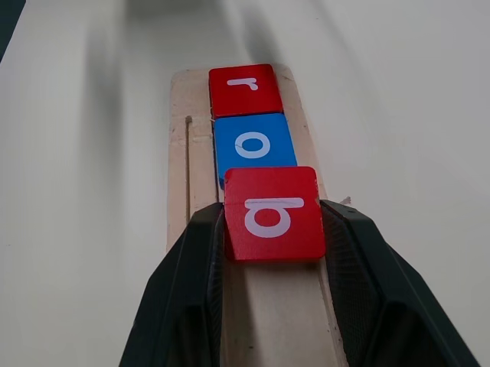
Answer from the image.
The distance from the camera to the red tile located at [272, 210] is 9 cm.
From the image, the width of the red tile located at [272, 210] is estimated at 3 cm.
